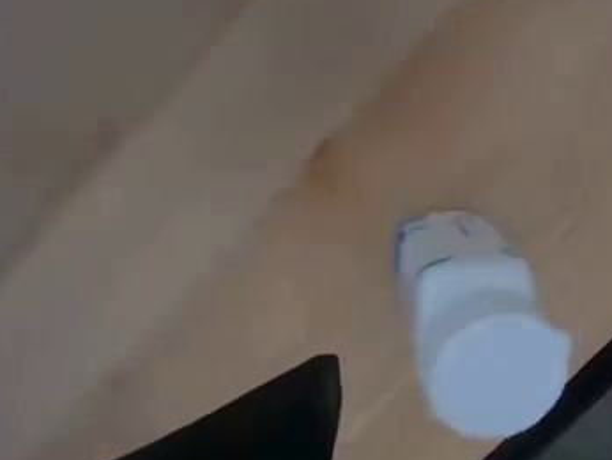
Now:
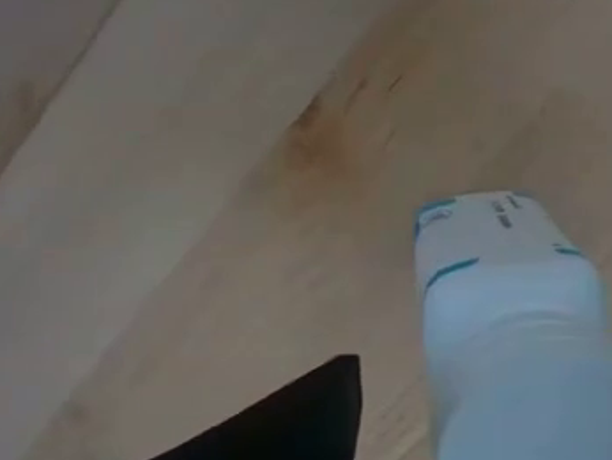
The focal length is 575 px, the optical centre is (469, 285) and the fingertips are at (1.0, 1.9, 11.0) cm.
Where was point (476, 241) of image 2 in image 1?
[447, 245]
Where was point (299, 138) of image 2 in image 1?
[314, 165]
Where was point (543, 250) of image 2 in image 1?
[493, 252]
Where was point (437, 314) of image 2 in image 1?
[426, 293]
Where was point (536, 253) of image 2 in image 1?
[488, 254]
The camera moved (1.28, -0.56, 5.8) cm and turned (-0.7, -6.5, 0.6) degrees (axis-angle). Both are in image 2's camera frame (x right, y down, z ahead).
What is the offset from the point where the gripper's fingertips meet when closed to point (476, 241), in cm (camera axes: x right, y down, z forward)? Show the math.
Same point in image 1: (447, 245)
Lens distortion: small
Corrected for the turn = (447, 245) rotated by (0.7, 6.5, -0.6) degrees = (512, 238)
Parallax in x = 512 - 476 = 36 px
Pixels from centre = 512 - 469 = 43 px
Depth = (focal length * move right - pixels from centre * move ahead) / parallax = (575 * 1.28 - 43 * 5.8) / 36 = (736 - 249.4) / 36 = 486.6 / 36 = 13.5 cm
Right of the camera = (x - centre x) * depth / focal length = (476 - 469) * 13.5 / 575 = 0.2 cm
Down from the camera = (y - centre y) * depth / focal length = (241 - 285) * 13.5 / 575 = -1.0 cm
Offset = (right, down, depth) - fingertips = (0.2, -1.0, 13.5) - (1.0, 1.9, 11.0) = (-0.8, -2.9, 2.5) cm
Between the fingers? no
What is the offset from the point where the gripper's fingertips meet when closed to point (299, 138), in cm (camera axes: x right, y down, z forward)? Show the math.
Same point in image 1: (314, 165)
Lens distortion: small
Corrected for the turn = (314, 165) rotated by (0.7, 6.5, -0.6) degrees = (381, 162)
Parallax in x = 381 - 299 = 82 px
Pixels from centre = 381 - 469 = -88 px
Depth = (focal length * move right - pixels from centre * move ahead) / parallax = (575 * 1.28 - (-88) * 5.8) / 82 = (736 - (-510.4)) / 82 = 1246.4 / 82 = 15.2 cm
Right of the camera = (x - centre x) * depth / focal length = (299 - 469) * 15.2 / 575 = -4.5 cm
Down from the camera = (y - centre y) * depth / focal length = (138 - 285) * 15.2 / 575 = -3.9 cm
Offset = (right, down, depth) - fingertips = (-4.5, -3.9, 15.2) - (1.0, 1.9, 11.0) = (-5.5, -5.8, 4.2) cm
Between the fingers? no
